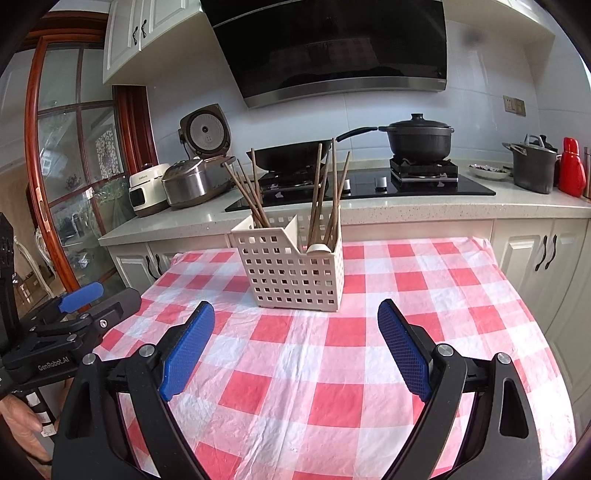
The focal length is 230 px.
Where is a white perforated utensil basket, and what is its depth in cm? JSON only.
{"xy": [286, 277], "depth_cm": 33.3}
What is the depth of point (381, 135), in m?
0.912
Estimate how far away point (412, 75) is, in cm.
64.9
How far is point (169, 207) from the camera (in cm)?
97.3
